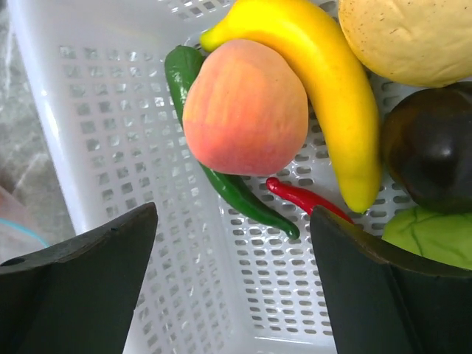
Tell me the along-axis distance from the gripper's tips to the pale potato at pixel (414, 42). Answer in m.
Close to 0.038 m.

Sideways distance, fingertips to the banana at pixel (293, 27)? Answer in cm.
3.3 cm to the right, approximately.

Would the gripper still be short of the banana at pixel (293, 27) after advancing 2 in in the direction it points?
yes

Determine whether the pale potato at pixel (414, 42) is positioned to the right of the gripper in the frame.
yes

